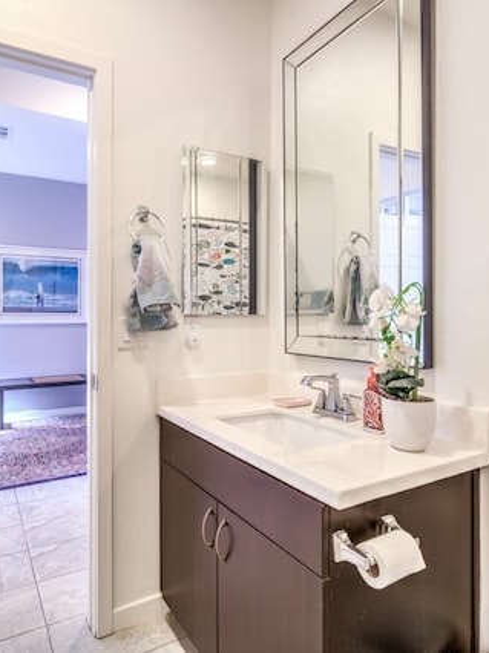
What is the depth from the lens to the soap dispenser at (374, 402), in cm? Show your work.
Edge pixels: (370, 367), (375, 430)
True span across the view ≈ 19.2 cm
Span in pixels = √((375 - 370)² + (430 - 367)²) = 63 px
Focal length ≈ 410 px
Depth = focal length · true span / span in pixels = 410 · 19.2 / 63 = 125.0 cm
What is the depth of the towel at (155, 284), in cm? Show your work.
Edge pixels: (152, 236), (152, 330)
True span across the view ≈ 33.8 cm
Span in pixels = 330 - 236 = 94 px
Depth = focal length · true span / span in pixels = 410 · 33.8 / 94 = 147.4 cm
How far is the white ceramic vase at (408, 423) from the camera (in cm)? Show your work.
Edge pixels: (419, 394), (419, 452)
True span across the view ≈ 14.6 cm
Span in pixels = 452 - 394 = 58 px
Depth = focal length · true span / span in pixels = 410 · 14.6 / 58 = 103.2 cm
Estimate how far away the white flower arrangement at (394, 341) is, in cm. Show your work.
Edge pixels: (405, 285), (404, 400)
True span across the view ≈ 31.0 cm
Span in pixels = √((405 - 404)² + (400 - 285)²) = 115 px
Depth = focal length · true span / span in pixels = 410 · 31.0 / 115 = 110.5 cm
